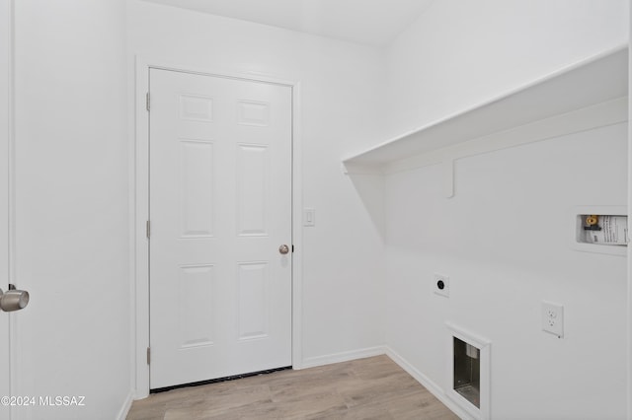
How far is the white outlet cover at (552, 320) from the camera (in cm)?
118.1
